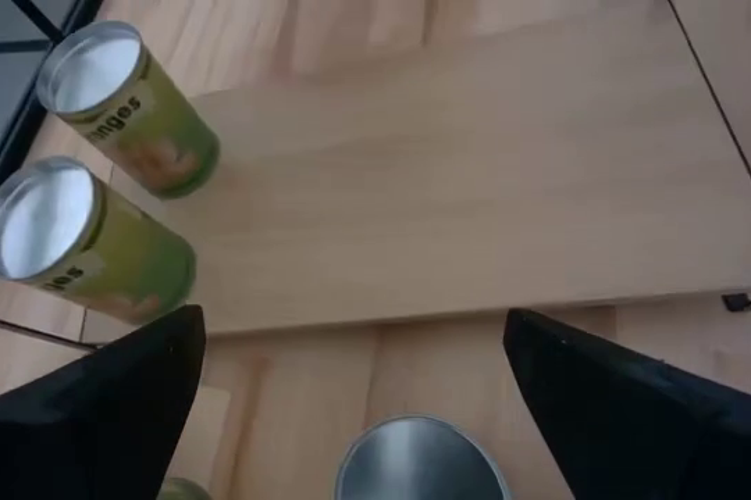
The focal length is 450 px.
Distance of the can near (105, 85) from the gripper fingertips? Measure in inches.
8.8 inches.
